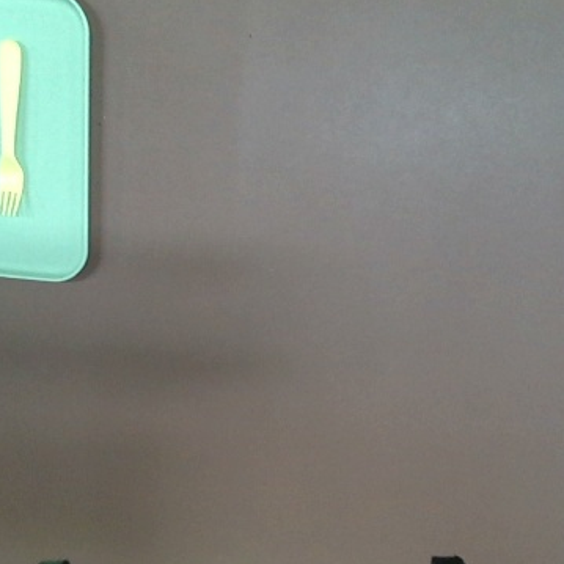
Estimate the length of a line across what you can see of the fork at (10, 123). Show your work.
Actual size ≈ 16.0 cm
Edge pixels: (10, 40), (10, 216)
Size in the image = 216 − 40 = 176 px
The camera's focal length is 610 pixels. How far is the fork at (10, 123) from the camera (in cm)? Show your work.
Distance from the camera = focal length × actual size / size in the image = 610 × 16.0 / 176 = 55.5 cm
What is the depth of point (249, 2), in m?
0.544
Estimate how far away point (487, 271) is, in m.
0.604
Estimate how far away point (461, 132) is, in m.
0.570
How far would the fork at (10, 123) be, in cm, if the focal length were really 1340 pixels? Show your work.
Distance from the camera = focal length × actual size / size in the image = 1340 × 16.0 / 176 = 121.8 cm
